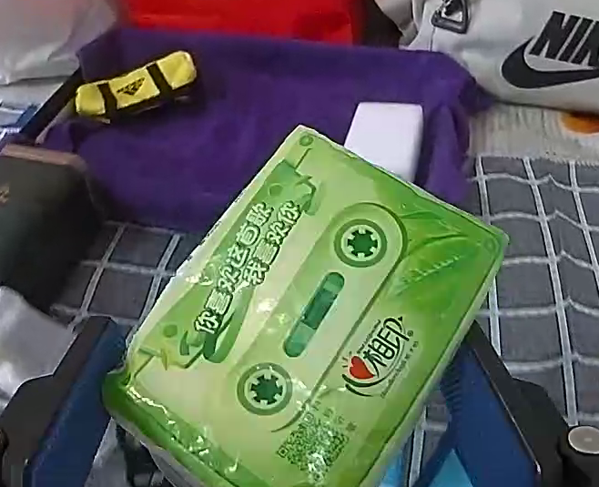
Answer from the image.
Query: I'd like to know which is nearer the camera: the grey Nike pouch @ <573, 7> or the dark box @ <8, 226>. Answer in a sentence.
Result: Of the grey Nike pouch @ <573, 7> and the dark box @ <8, 226>, the shallower in depth is the dark box.
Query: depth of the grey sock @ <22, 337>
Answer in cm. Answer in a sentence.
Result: From the viewpoint of this photo, the grey sock @ <22, 337> is 27.1 cm away.
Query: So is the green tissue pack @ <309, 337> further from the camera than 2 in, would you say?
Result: Yep.
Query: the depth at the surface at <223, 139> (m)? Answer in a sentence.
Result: The surface at <223, 139> is at a depth of 0.438 m.
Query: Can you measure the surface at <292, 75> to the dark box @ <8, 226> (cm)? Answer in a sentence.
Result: The direct distance between the surface at <292, 75> and the dark box @ <8, 226> works out to 28.5 cm.
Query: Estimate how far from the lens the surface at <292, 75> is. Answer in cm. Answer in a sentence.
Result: In camera coordinates, the surface at <292, 75> has a depth of 48.6 cm.
